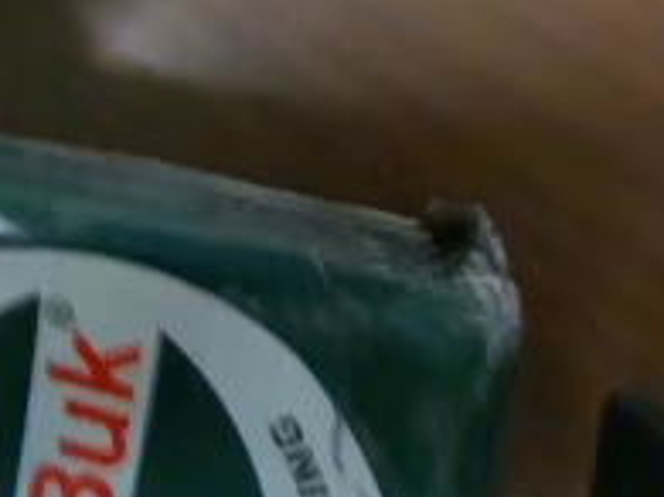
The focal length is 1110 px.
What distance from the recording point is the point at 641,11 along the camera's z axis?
0.101 meters

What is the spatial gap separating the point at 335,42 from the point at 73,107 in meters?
0.026

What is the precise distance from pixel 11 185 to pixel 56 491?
0.91 inches

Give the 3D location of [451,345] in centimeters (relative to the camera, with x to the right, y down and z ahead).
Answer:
(0.8, 0.7, 8.5)

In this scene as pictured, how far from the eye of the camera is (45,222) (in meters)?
0.081

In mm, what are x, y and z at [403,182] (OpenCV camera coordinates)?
(6, -6, 105)

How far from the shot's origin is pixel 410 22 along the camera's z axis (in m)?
0.102

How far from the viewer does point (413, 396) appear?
0.085 metres

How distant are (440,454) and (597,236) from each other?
0.097 feet

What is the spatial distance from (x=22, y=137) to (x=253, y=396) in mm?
39

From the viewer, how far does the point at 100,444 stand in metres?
0.083

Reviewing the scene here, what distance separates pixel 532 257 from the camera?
0.347ft

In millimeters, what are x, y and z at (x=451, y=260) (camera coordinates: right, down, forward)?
(9, 1, 90)

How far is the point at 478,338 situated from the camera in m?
0.085

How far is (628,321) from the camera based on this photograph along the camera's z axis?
10.7cm

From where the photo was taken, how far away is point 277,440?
8.4 centimetres

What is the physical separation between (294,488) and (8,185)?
31mm

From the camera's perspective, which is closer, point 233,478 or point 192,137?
point 233,478
